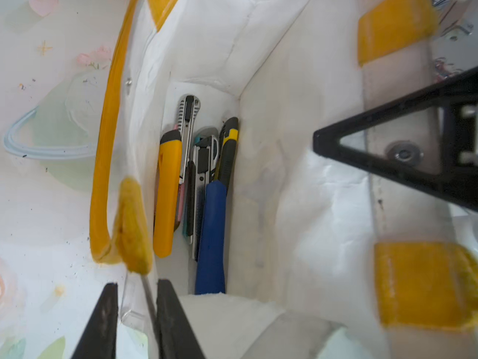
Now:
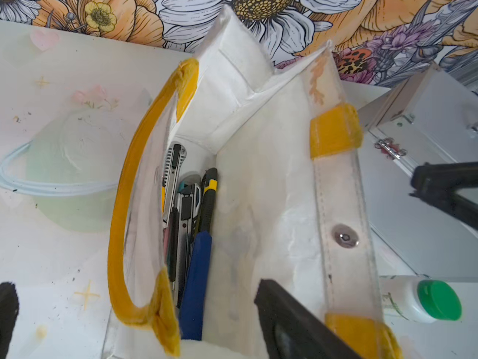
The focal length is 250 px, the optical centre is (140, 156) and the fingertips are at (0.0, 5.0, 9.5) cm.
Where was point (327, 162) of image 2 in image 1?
[382, 64]
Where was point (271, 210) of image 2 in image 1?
[302, 135]
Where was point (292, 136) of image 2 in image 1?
[333, 46]
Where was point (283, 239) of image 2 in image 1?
[317, 164]
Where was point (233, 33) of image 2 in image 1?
out of view
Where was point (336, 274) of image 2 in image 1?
[388, 198]
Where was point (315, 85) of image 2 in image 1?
out of view
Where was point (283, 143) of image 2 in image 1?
[321, 56]
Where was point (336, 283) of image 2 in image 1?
[388, 209]
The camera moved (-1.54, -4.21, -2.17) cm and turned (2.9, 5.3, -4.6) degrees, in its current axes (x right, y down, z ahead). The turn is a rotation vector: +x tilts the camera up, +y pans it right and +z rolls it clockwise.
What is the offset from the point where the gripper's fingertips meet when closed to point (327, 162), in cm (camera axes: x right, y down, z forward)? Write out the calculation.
In image 1: (382, 64)
Lens distortion: small, but non-square pixels can throw off triangulation
Depth ≈ 22.1 cm
Right of the camera = (x − centre x) × depth / focal length = (327 − 140) × 22.1 / 250 = 16.5 cm
Down from the camera = (y − centre y) × depth / focal length = (162 − 156) × 22.1 / 250 = 0.5 cm
Offset = (right, down, depth) − fingertips = (16.5, 0.5, 22.1) − (0.0, 5.0, 9.5) = (16.5, -4.5, 12.6) cm
Between the fingers? no
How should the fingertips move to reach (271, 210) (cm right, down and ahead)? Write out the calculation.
In image 1: (302, 135)
Lens distortion: small, but non-square pixels can throw off triangulation
Depth ≈ 26.1 cm
Right of the camera ≈ 13.8 cm
Down from the camera ≈ 5.3 cm
Offset = (right, down, depth) − fingertips = (13.8, 5.3, 26.1) − (0.0, 5.0, 9.5) = (13.8, 0.3, 16.6) cm
Between the fingers? no
